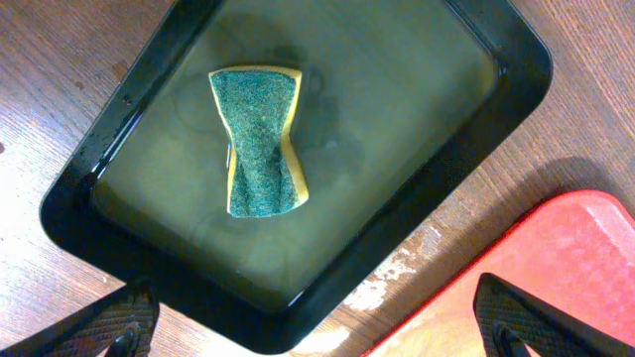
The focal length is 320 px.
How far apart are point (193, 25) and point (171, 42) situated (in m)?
0.02

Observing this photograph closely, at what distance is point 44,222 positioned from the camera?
183mm

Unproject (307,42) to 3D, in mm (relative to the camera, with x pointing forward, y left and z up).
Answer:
(202, 7, 87)

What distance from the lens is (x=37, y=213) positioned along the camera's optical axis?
225mm

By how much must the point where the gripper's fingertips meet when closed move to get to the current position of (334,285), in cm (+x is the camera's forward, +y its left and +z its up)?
(14.3, -1.3, -4.4)

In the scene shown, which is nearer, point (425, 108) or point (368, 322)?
point (425, 108)

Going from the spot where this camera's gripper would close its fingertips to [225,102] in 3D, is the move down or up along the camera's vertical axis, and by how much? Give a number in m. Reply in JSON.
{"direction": "up", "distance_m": 0.077}

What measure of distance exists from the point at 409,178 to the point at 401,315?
13.3 centimetres

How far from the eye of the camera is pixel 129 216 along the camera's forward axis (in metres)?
0.23

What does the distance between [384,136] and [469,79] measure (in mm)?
69

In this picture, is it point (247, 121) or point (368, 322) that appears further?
point (368, 322)

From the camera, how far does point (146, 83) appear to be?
0.19 metres

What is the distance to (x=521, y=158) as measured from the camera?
0.808 feet

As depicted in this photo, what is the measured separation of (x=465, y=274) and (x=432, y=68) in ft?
0.56

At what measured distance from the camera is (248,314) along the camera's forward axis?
0.826ft

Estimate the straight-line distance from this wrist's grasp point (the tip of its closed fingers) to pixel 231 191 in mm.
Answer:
118

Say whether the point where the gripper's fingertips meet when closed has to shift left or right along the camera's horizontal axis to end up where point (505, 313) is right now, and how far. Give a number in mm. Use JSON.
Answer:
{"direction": "right", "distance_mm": 48}

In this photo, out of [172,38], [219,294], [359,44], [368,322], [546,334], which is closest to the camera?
[546,334]

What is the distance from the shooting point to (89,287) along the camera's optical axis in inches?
9.78

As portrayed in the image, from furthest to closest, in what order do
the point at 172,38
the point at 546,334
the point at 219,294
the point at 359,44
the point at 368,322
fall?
the point at 368,322 > the point at 219,294 > the point at 359,44 > the point at 172,38 > the point at 546,334

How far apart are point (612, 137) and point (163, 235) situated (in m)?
0.35

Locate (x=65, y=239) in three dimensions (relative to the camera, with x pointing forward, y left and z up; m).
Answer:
(0.194, 0.153, -0.036)

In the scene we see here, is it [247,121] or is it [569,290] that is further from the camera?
[569,290]

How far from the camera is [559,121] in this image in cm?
23.9

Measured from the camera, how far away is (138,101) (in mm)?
195

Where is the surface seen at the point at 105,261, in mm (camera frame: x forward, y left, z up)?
(203, 135, -52)

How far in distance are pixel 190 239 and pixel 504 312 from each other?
21.2 centimetres
